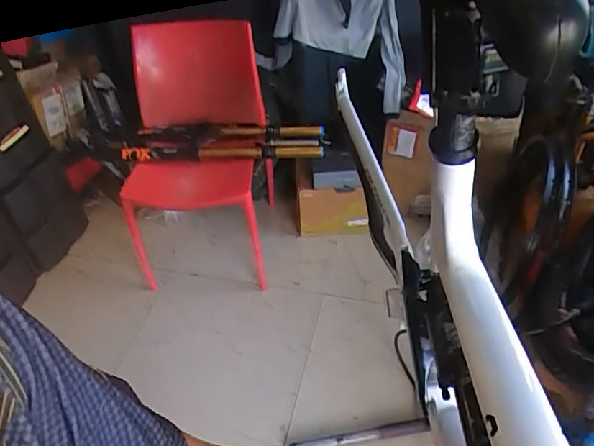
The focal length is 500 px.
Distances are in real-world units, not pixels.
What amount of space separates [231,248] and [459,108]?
1664 mm

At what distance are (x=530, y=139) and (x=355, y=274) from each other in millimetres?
721

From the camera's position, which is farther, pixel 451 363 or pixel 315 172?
pixel 315 172

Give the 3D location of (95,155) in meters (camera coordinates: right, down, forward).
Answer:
(-0.731, -0.244, 1.829)

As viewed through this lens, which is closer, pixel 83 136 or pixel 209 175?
pixel 209 175

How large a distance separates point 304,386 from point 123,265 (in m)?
0.820

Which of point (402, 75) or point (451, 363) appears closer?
point (451, 363)

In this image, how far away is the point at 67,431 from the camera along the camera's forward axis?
0.276m

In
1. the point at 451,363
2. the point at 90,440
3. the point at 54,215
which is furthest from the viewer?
the point at 54,215

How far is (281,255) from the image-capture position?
6.120 feet

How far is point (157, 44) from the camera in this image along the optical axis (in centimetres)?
153.2

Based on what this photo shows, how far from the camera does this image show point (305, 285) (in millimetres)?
1800

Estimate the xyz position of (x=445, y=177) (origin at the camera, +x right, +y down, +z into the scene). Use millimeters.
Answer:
(130, -40, 443)

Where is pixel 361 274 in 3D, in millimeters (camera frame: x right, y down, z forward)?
(231, 184, 1809)

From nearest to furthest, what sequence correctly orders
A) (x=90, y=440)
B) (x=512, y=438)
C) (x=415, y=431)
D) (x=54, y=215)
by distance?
1. (x=90, y=440)
2. (x=512, y=438)
3. (x=415, y=431)
4. (x=54, y=215)

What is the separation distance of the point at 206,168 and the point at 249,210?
0.196 metres

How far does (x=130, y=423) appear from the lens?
310mm

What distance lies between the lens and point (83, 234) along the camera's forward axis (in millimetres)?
1985

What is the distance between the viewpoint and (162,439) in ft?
1.071

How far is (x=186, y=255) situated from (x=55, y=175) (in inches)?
22.33

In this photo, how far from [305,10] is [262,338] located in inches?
47.13

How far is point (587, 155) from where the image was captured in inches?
59.10

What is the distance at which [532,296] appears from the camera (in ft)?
4.760
